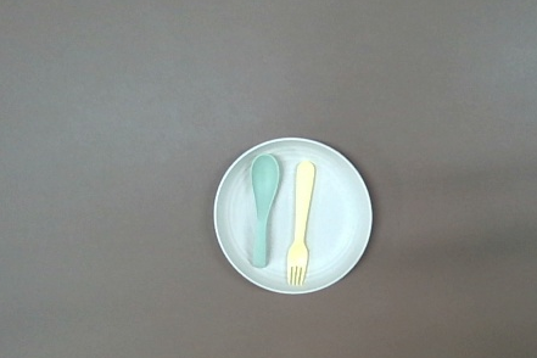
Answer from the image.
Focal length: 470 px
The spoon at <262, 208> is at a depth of 59.6 cm.
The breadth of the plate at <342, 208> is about 19.9 cm.
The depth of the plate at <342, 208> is 60.0 cm.
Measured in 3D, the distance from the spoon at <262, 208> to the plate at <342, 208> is 10.1 cm.
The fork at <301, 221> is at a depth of 60.0 cm.
